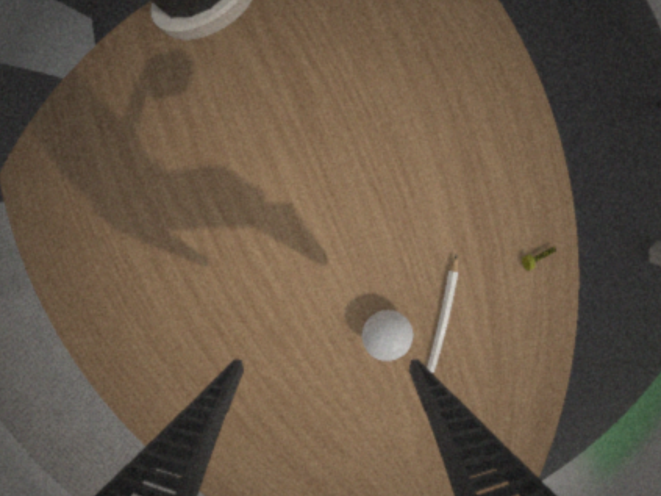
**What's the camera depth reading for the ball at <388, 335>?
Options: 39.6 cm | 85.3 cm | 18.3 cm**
18.3 cm

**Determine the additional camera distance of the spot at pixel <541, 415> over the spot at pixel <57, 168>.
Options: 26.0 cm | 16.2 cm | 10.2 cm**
10.2 cm

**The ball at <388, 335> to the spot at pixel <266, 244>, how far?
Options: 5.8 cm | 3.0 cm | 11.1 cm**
11.1 cm

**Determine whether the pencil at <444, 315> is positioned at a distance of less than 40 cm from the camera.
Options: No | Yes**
Yes

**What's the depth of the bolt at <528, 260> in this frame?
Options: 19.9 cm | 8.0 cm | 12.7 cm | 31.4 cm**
19.9 cm

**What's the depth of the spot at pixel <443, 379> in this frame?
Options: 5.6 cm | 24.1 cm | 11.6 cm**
24.1 cm

